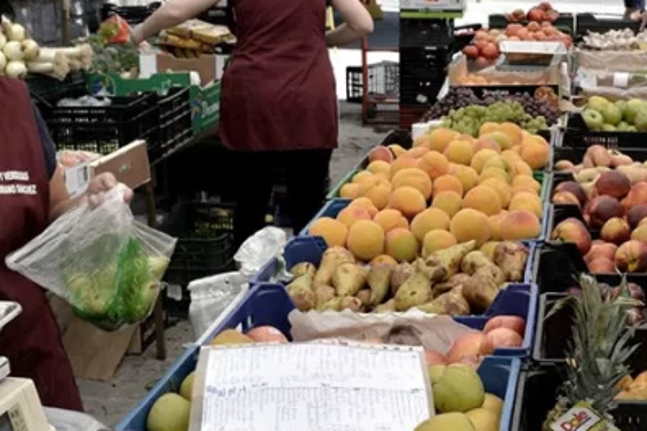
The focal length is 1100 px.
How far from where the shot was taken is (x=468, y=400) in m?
2.36

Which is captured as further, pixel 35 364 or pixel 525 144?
pixel 525 144

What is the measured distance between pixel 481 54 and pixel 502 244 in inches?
199

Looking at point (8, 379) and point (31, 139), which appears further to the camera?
point (31, 139)

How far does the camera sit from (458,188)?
13.1 ft

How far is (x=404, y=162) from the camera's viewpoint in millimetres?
4292

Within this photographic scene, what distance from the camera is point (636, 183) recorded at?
413 centimetres

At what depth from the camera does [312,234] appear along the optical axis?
3693 mm

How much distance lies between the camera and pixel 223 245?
6.02 meters

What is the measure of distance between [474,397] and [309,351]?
0.37 meters

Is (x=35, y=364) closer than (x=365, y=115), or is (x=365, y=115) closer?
(x=35, y=364)

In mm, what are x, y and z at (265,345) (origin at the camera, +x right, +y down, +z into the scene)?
(-129, 291, 2472)

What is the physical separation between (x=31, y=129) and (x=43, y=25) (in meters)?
6.83

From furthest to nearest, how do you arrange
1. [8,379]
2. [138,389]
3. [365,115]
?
[365,115]
[138,389]
[8,379]

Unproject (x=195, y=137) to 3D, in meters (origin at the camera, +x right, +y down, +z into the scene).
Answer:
(-0.80, -0.48, 6.87)

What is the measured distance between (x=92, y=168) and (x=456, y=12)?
6.01 metres

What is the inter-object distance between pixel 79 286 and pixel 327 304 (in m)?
0.97

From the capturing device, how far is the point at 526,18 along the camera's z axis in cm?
1033

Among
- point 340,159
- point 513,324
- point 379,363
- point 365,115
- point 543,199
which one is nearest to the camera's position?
point 379,363

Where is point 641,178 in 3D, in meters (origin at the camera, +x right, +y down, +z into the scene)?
(1.24, -0.14, 4.27)

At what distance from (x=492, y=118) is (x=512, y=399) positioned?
331cm

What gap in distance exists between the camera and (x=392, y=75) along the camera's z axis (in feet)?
39.8

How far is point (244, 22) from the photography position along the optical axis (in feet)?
17.8
